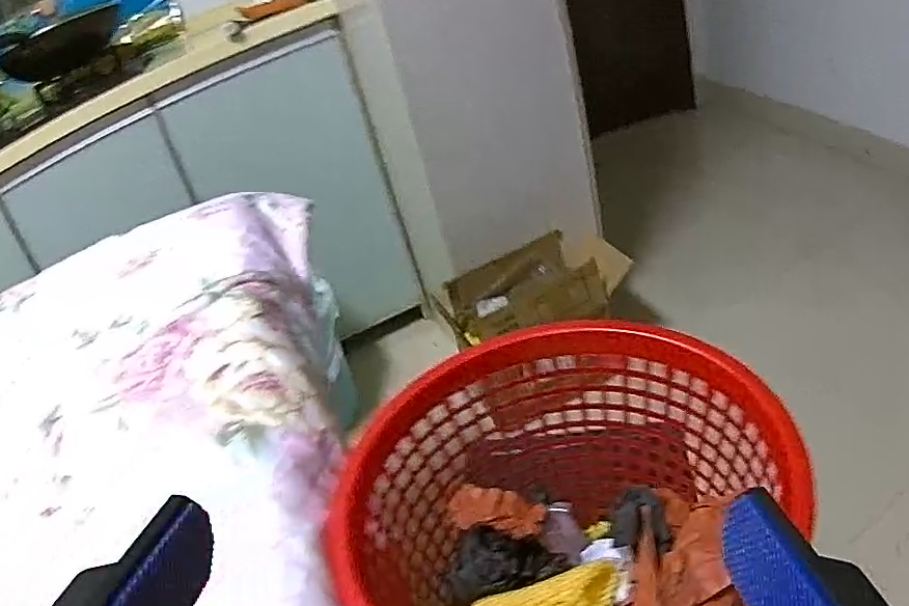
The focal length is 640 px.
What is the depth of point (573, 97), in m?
1.09
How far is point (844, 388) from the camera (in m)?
1.05
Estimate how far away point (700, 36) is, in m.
2.11
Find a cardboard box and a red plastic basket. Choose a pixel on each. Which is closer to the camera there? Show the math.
Cardboard box: pixel (551, 278), depth ≈ 113.5 cm
Red plastic basket: pixel (590, 410), depth ≈ 35.2 cm
Depths: 35.2 < 113.5
Answer: red plastic basket
